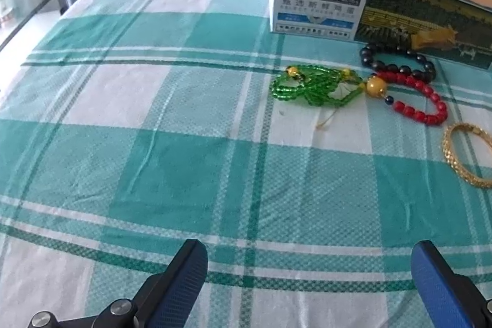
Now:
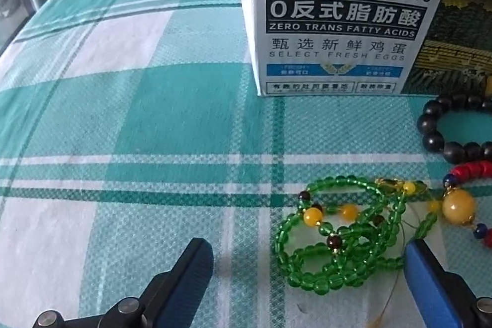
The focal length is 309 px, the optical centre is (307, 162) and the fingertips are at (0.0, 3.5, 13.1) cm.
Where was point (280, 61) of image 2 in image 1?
[285, 11]
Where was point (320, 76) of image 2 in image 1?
[306, 23]
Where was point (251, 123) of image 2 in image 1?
[265, 41]
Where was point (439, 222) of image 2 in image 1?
[363, 94]
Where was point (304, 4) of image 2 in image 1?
out of view
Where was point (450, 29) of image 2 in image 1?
[379, 1]
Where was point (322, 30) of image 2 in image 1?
out of view
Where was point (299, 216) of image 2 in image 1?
[285, 73]
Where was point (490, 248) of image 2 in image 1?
[397, 113]
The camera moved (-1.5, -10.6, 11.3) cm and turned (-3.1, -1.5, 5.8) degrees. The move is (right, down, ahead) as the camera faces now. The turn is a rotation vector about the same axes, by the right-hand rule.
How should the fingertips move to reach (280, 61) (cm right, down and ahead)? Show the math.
In image 1: (285, 11)
Lens distortion: too large to triangulate
Depth by eye ≈ 15.2 cm
Right of the camera ≈ -1.4 cm
Down from the camera ≈ -5.2 cm
Offset = (right, down, depth) − fingertips = (-1.4, -5.2, 15.2) − (0.0, 3.5, 13.1) = (-1.4, -8.7, 2.1) cm
Would closing now pinch that exact spot? no
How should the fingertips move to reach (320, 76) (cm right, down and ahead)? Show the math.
In image 1: (306, 23)
Lens distortion: too large to triangulate
Depth by eye ≈ 16.4 cm
Right of the camera = (x − centre x) × depth ÷ focal length = (320 − 307) × 16.4 ÷ 309 = 0.7 cm
Down from the camera = (y − centre y) × depth ÷ focal length = (76 − 162) × 16.4 ÷ 309 = -4.6 cm
Offset = (right, down, depth) − fingertips = (0.7, -4.6, 16.4) − (0.0, 3.5, 13.1) = (0.7, -8.1, 3.3) cm
Would closing now pinch that exact spot? no
